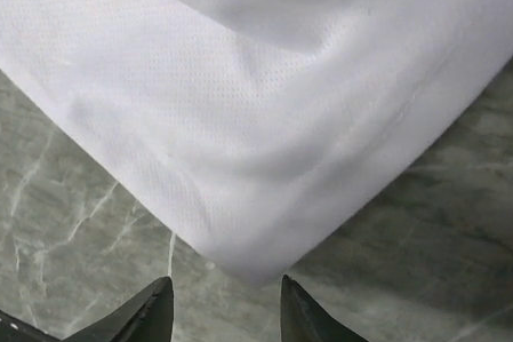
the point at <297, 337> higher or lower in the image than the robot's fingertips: lower
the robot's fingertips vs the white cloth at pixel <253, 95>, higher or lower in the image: lower
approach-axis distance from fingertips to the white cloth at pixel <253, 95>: 30 millimeters
